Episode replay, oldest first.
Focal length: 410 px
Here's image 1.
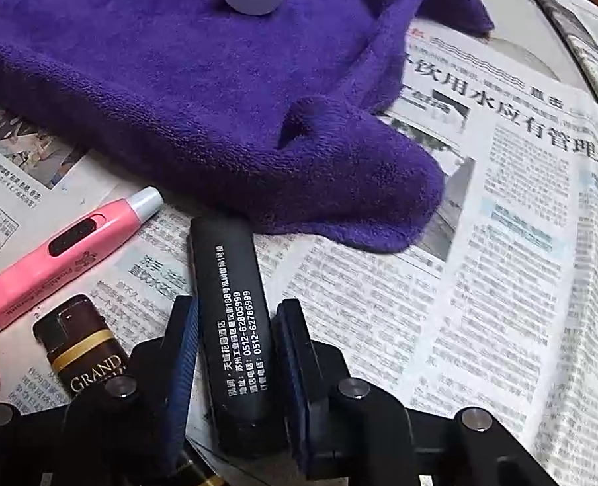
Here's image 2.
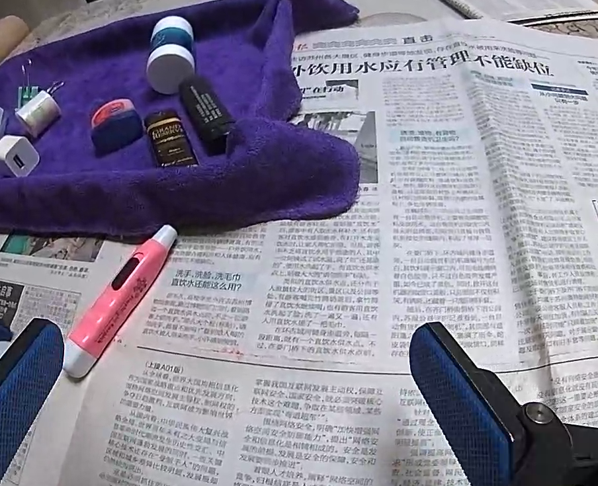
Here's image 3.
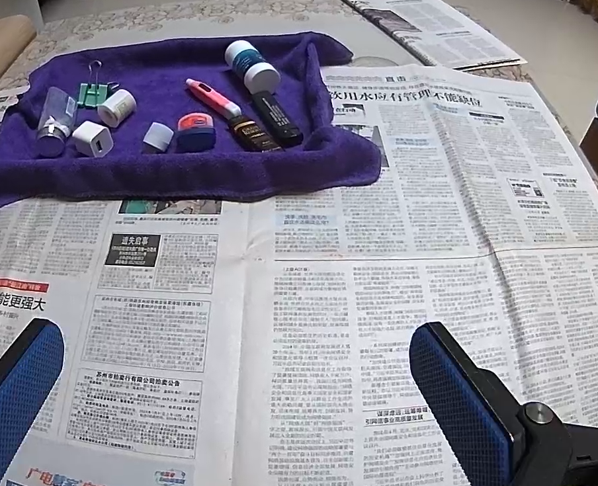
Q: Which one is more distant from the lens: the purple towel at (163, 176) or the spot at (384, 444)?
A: The purple towel at (163, 176).
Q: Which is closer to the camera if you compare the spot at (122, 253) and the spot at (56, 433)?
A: The spot at (56, 433).
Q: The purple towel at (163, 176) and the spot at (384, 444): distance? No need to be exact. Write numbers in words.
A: Two hundred fifty-eight millimetres.
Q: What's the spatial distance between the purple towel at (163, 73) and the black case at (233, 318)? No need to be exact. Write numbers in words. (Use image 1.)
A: One hundred twenty-five millimetres.
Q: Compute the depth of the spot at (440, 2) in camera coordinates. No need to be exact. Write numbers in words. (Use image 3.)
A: Six hundred fourteen millimetres.
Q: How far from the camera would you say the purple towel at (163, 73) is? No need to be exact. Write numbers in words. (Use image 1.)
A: One hundred seventy-two millimetres.
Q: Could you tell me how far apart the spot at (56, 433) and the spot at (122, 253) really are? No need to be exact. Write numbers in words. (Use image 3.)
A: One hundred forty-eight millimetres.
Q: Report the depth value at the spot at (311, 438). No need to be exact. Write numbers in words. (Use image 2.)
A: One hundred forty-four millimetres.
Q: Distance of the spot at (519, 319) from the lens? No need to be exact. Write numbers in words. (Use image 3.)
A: Two hundred seventy-six millimetres.
